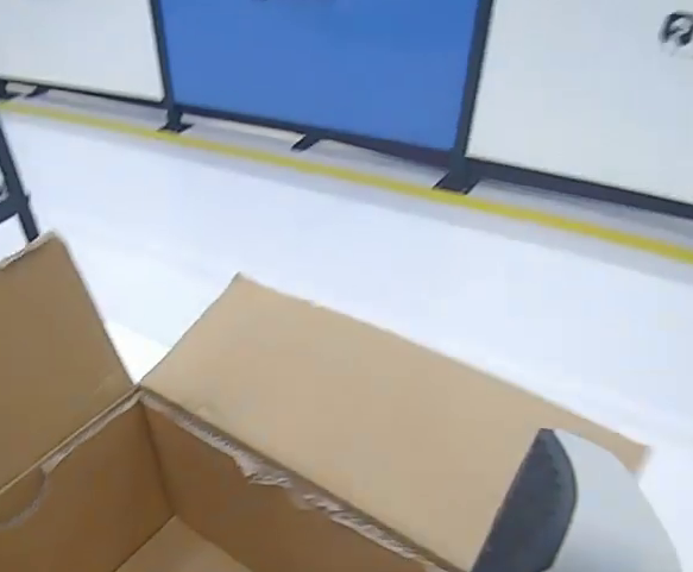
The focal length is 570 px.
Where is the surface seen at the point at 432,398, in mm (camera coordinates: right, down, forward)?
(51, 73, 355)

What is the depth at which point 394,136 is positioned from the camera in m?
2.513

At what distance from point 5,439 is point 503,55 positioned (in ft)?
7.418

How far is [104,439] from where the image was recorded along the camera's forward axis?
1.203 ft

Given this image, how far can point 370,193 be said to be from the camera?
2.423 metres

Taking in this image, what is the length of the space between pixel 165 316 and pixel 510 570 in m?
1.691

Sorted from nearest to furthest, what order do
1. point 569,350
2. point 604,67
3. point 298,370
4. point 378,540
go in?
point 378,540 → point 298,370 → point 569,350 → point 604,67

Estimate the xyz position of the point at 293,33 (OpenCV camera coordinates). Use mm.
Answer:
(-231, -986, 2526)

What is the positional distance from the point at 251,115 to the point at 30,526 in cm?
261.3

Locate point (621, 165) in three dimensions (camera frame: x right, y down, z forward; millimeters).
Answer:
(940, -390, 2229)

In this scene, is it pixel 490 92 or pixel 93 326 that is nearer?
pixel 93 326

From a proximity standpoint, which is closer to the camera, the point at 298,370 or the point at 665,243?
the point at 298,370

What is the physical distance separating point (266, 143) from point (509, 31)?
111.6cm

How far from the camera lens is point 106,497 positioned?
1.255 ft

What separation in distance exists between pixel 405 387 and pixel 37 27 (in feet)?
11.321

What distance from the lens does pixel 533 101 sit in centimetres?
228.1

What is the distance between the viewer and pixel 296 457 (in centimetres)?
32.6

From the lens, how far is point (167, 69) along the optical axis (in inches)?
112.12

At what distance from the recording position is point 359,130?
2570mm

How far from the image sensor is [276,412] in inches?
13.86

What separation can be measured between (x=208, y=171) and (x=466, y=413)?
237.0 centimetres

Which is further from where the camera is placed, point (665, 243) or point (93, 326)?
point (665, 243)

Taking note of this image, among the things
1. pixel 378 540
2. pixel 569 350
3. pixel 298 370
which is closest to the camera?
pixel 378 540
